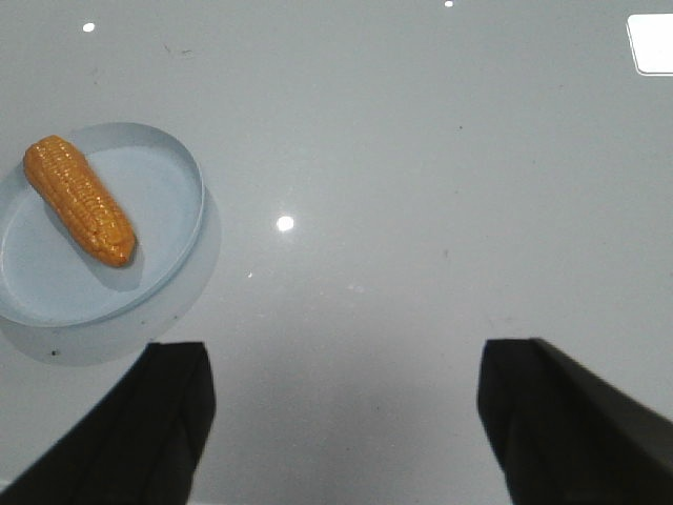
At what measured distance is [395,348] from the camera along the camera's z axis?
346 mm

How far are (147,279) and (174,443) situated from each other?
0.327 metres

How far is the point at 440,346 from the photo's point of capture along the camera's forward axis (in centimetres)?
34.4

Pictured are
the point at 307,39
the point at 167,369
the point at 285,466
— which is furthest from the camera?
the point at 307,39

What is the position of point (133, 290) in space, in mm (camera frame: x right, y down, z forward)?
(-149, 38, 388)

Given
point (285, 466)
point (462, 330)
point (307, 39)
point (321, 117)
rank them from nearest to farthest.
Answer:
point (285, 466) < point (462, 330) < point (321, 117) < point (307, 39)

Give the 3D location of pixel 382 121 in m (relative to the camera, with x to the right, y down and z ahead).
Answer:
(0.042, -0.101, 0.442)

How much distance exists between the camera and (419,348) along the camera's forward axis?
344 mm

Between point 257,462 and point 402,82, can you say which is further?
point 402,82

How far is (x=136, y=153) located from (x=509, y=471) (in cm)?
43.1

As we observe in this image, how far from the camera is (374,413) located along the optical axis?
32.8 cm

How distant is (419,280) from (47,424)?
0.268 m

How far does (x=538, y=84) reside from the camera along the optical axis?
44.3 cm

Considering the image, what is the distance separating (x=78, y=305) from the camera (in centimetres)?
38.7

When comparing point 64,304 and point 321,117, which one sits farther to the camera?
point 321,117

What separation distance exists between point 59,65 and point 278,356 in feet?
1.274

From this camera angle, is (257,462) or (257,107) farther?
(257,107)

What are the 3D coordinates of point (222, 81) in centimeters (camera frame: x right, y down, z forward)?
(-10.4, -14.9, 48.8)

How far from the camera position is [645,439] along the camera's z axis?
7.3cm

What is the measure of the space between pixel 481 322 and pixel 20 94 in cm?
48.0

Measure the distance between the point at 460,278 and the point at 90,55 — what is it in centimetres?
42.8

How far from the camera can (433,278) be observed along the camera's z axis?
0.367 meters

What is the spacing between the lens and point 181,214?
41.7cm
